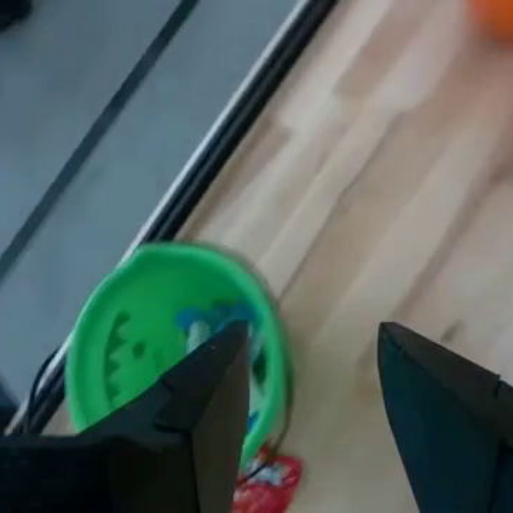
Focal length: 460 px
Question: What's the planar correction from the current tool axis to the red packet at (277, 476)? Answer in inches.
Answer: It's 0.3 inches left and 10.0 inches down.

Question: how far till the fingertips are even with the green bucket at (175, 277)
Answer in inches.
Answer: Around 9.4 inches to go.

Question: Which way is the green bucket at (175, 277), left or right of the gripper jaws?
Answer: Left, as far as I can tell.

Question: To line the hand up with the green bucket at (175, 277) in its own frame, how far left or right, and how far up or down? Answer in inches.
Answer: Go 3.4 inches left and 3.2 inches down.

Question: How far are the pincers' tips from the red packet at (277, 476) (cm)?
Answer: I estimate 33.1 centimetres.

